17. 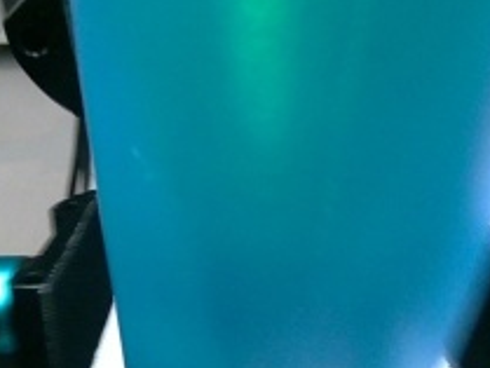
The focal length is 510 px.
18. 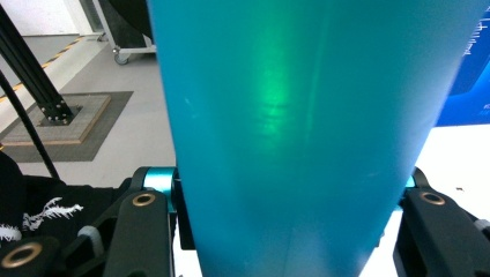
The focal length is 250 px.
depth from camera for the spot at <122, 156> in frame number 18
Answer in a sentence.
Along the camera's viewing axis, the spot at <122, 156> in frame number 18 is 117.1 centimetres out.
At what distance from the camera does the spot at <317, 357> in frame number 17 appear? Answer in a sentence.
The depth at the spot at <317, 357> in frame number 17 is 6.1 centimetres.
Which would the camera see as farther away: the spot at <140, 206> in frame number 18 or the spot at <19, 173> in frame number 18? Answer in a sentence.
Between the spot at <140, 206> in frame number 18 and the spot at <19, 173> in frame number 18, the object deeper in the scene is the spot at <19, 173> in frame number 18.
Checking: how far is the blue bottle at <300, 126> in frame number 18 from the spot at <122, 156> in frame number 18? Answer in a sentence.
The distance of the blue bottle at <300, 126> in frame number 18 from the spot at <122, 156> in frame number 18 is about 127.0 centimetres.
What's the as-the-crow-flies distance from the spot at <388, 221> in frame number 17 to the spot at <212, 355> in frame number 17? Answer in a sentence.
Between the spot at <388, 221> in frame number 17 and the spot at <212, 355> in frame number 17, the distance is 2.6 centimetres.
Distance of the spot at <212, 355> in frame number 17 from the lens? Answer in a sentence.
The camera sees the spot at <212, 355> in frame number 17 at a depth of 6.1 centimetres.
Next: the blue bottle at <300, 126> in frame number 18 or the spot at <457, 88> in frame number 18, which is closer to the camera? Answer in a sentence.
Between the blue bottle at <300, 126> in frame number 18 and the spot at <457, 88> in frame number 18, the one closer to the camera is the blue bottle at <300, 126> in frame number 18.
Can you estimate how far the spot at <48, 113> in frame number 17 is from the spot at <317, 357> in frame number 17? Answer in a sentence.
Going straight from the spot at <317, 357> in frame number 17 to the spot at <48, 113> in frame number 17 covers 168.6 centimetres.
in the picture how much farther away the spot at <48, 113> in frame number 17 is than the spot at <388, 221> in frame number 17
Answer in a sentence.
Relative to the camera, the spot at <48, 113> in frame number 17 is deeper than the spot at <388, 221> in frame number 17 by 154.7 centimetres.
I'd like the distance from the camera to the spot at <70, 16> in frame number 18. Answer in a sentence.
The spot at <70, 16> in frame number 18 is at a depth of 243.4 centimetres.
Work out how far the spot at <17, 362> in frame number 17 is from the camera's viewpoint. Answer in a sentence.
The distance between the lens and the spot at <17, 362> in frame number 17 is 7.0 centimetres.
